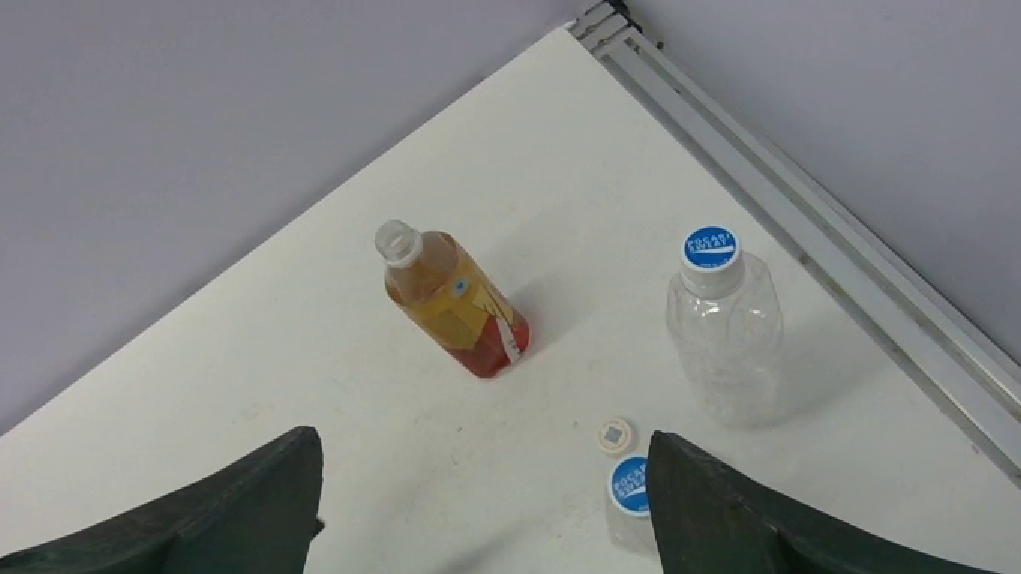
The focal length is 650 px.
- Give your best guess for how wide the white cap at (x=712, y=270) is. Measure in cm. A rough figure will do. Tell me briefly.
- The width of the white cap at (x=712, y=270) is 3 centimetres.
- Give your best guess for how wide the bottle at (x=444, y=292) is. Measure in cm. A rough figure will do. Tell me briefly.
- The width of the bottle at (x=444, y=292) is 6 centimetres.
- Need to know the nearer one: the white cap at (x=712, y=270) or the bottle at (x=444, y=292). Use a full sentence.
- Weighing the white cap at (x=712, y=270) against the bottle at (x=444, y=292) for camera distance, the nearer is the white cap.
